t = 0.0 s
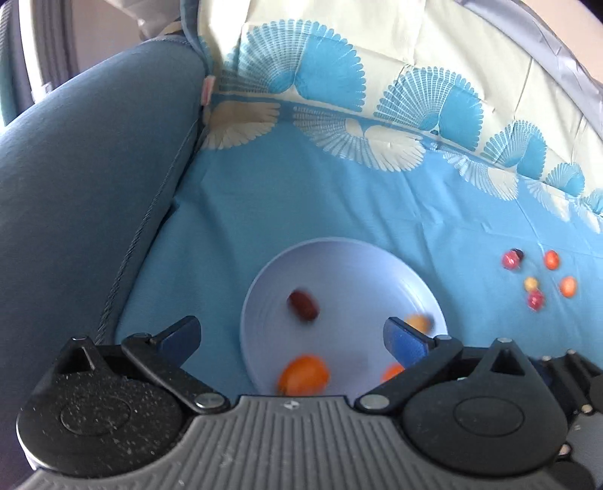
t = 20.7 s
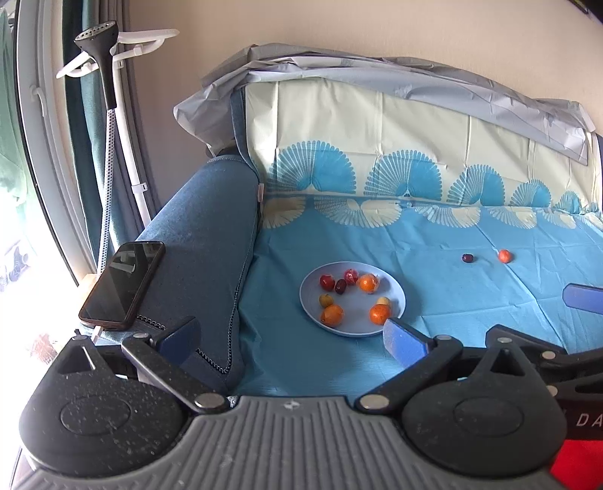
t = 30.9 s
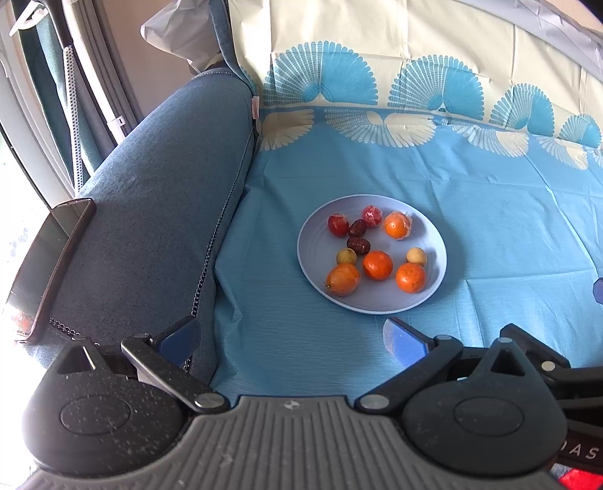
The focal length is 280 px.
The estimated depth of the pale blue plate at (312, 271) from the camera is 34.6 cm.
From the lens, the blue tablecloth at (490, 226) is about 38.2 cm away.
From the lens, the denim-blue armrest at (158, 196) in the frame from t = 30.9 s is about 28.3 cm away.
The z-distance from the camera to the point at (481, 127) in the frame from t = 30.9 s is 55.7 cm.
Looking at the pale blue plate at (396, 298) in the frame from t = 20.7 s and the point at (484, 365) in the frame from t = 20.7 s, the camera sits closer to the point at (484, 365) in the frame from t = 20.7 s.
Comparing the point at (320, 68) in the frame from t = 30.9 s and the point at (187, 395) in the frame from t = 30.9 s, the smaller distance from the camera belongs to the point at (187, 395) in the frame from t = 30.9 s.
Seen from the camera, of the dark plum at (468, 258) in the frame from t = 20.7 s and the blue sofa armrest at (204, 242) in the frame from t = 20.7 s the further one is the dark plum.
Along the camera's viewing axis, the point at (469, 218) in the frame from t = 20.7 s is 78.0 cm out.
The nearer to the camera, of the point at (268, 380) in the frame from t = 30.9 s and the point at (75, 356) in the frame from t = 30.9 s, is the point at (75, 356) in the frame from t = 30.9 s.
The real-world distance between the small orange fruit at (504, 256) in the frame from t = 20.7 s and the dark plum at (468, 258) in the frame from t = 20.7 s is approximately 12.7 cm.
